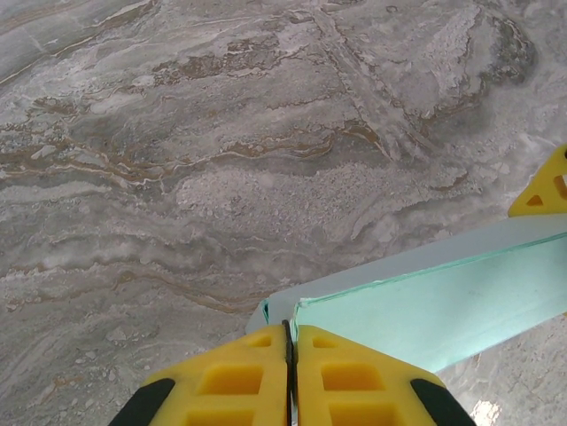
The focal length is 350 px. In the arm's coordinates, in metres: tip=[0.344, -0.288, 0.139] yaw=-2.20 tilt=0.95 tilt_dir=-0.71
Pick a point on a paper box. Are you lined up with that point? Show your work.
Paper box: pixel (443, 302)
Going straight down, the gripper lands at: (268, 376)
Offset right in the picture ≈ 0.050 m
Offset up in the picture ≈ 0.015 m
Picture right, in the arm's axes = (cos(yaw), sin(yaw)) = (cos(-2.20), sin(-2.20)) = (-0.589, -0.808)
Picture up, in the arm's axes = (-sin(yaw), cos(yaw)) = (0.808, -0.589)
Move = offset right × picture right + offset up × picture up = 0.050 × (-0.589, -0.808) + 0.015 × (0.808, -0.589) = (-0.017, -0.049) m
Goal = tip + move = (0.344, -0.288) + (-0.017, -0.049) = (0.327, -0.337) m
Length of the move = √((-0.017)² + (-0.049)²) = 0.052 m
Lined up (within 0.02 m)? 0.052 ≥ 0.02, so no
